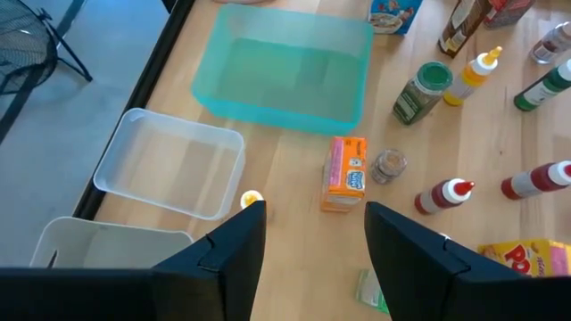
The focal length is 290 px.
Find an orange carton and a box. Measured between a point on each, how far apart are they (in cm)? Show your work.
Orange carton: at (343, 168), depth ≈ 32.1 cm
Box: at (391, 12), depth ≈ 48.5 cm
Gap in the image plane ≈ 28.4 cm
Depth gap = 48.5 − 32.1 = 16.4 cm
Straight-line distance = √(gap in the image plane² + depth gap²) = √(28.4² + 16.4²) = 32.8 cm
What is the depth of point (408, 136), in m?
0.464
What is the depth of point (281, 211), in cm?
43.4
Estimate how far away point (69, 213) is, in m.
1.301
